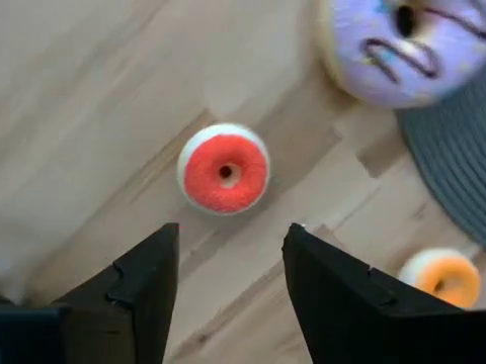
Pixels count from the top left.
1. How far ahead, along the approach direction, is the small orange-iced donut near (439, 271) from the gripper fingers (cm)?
~7.3 cm.
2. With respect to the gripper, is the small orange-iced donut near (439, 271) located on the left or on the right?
Right.
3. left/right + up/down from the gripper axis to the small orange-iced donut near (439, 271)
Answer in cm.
13.2 cm to the right, 6.2 cm down.
